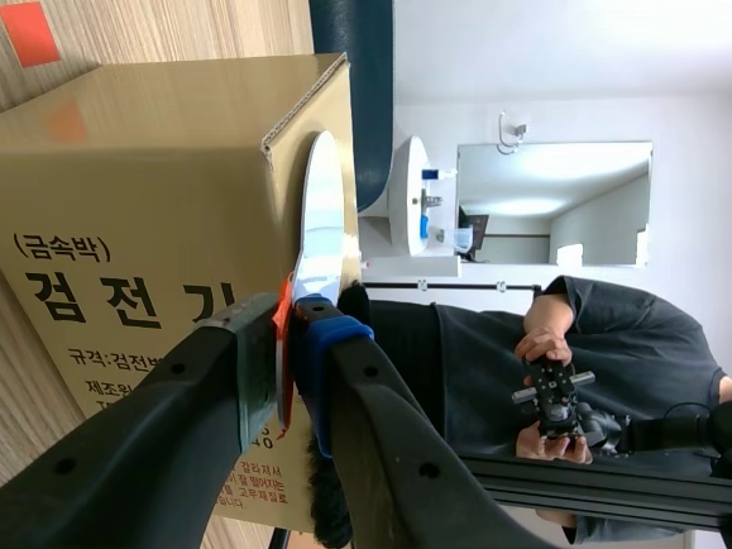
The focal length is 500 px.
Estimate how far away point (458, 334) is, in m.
1.034
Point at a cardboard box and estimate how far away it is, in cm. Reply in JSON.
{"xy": [114, 163], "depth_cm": 12.2}
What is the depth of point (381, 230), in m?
2.635
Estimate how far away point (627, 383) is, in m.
0.964
